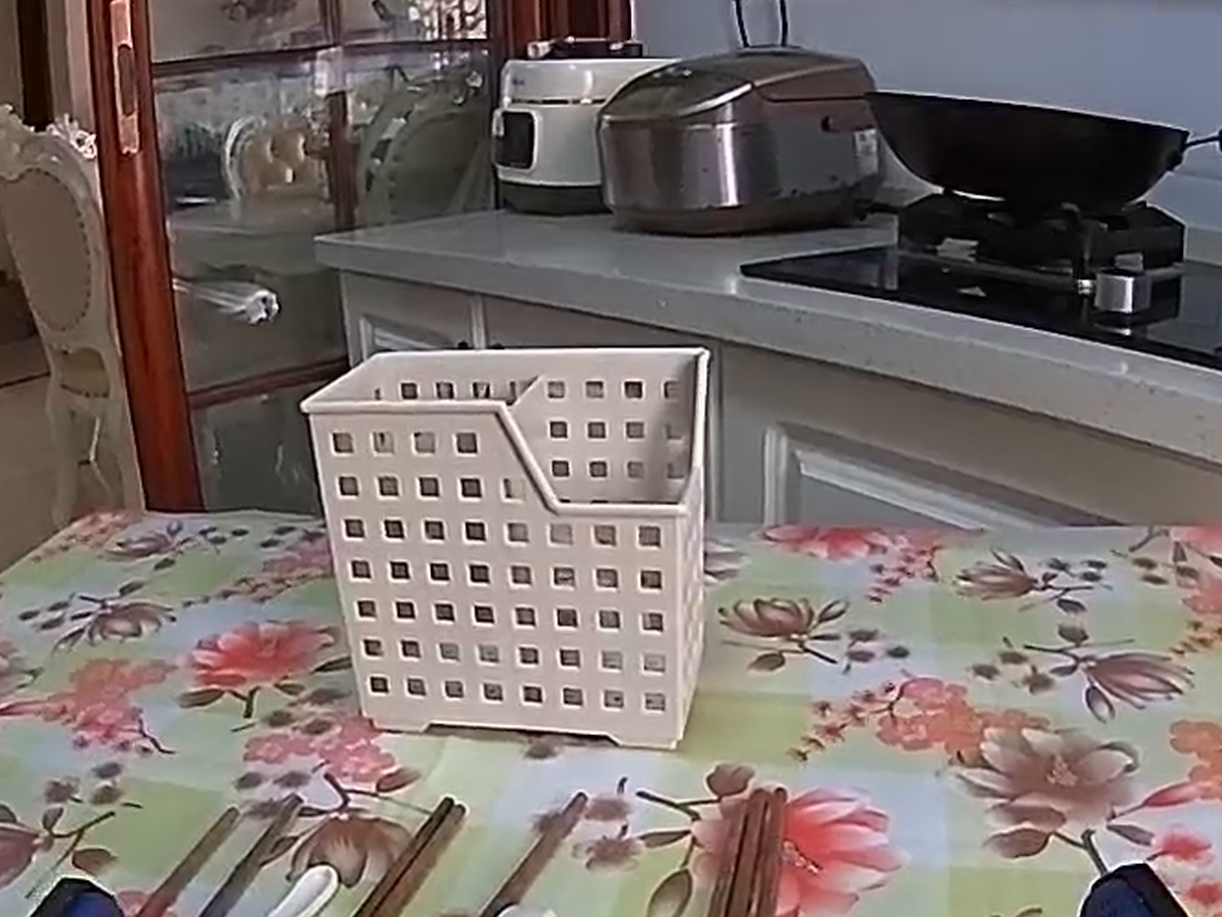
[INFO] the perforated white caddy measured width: 14.8 centimetres
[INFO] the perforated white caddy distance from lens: 42.8 centimetres
